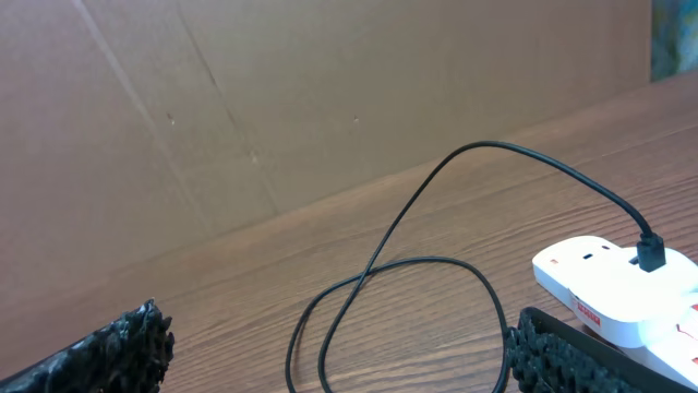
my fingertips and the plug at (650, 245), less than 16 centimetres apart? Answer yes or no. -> No
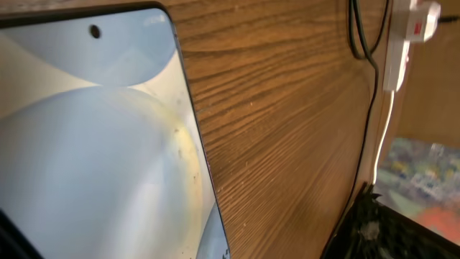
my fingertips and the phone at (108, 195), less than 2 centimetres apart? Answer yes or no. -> No
